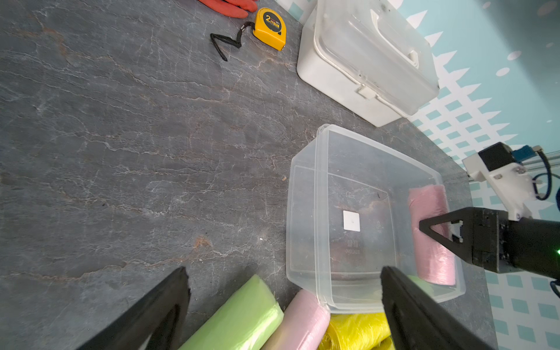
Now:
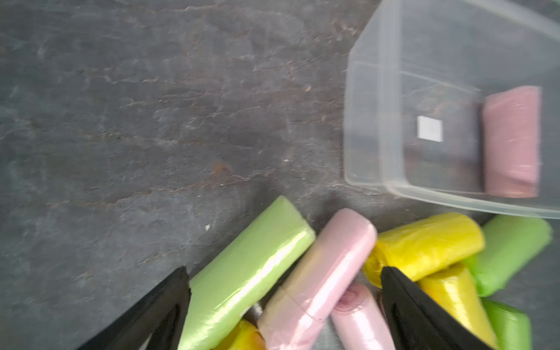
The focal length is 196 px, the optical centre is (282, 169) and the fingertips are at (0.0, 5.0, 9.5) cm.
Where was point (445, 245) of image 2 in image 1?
[378, 324]
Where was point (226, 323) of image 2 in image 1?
out of view
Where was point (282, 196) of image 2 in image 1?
[256, 273]
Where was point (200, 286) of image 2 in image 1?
out of view
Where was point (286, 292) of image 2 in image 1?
out of view
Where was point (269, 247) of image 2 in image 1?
[243, 328]
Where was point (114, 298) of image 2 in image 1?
out of view
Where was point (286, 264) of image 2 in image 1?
[257, 348]
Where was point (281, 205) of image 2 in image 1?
[257, 284]
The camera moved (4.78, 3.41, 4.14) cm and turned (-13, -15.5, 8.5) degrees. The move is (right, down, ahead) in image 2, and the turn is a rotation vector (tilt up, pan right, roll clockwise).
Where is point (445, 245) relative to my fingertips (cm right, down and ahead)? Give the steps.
Same point in image 1: (378, 324)
Lens distortion: small, but non-square pixels can throw off triangulation
Depth: about 21.0 cm
Right of the camera: about 17.5 cm
Down from the camera: about 7.6 cm
From the fingertips = (right, down, depth) - fingertips = (17.5, 7.6, 21.0) - (0.0, 5.0, 9.5) = (17.5, 2.6, 11.5) cm
Between the fingers? no
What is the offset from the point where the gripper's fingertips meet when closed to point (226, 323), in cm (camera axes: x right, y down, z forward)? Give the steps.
Same point in image 1: out of view, so can't triangulate
Depth: about 16.8 cm
Right of the camera: about -4.8 cm
Down from the camera: about 12.4 cm
From the fingertips = (right, down, depth) - fingertips = (-4.8, 12.4, 16.8) - (0.0, 5.0, 9.5) = (-4.8, 7.4, 7.3) cm
Between the fingers? no
